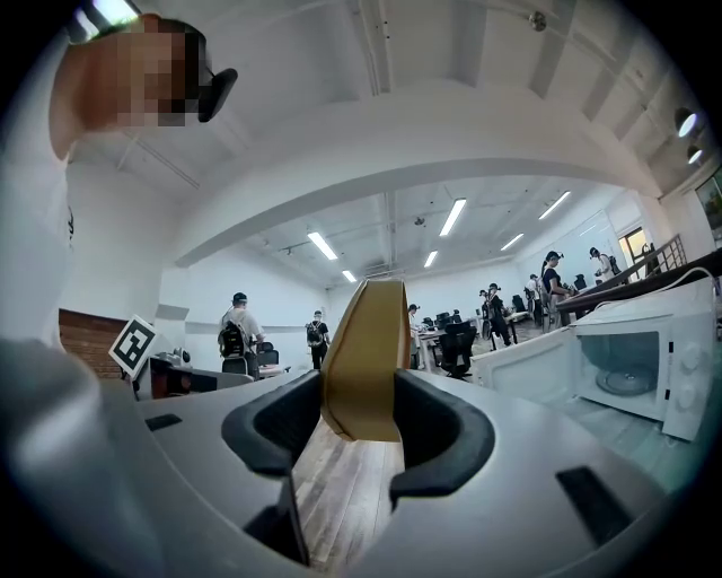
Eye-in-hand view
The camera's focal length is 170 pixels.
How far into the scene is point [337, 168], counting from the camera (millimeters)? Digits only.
1145

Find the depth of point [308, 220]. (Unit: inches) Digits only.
128.0

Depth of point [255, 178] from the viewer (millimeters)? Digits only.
1316

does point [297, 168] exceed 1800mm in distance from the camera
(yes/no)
No

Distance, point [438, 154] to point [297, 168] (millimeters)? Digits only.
1131

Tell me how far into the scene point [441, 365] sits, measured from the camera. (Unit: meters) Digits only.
2.171

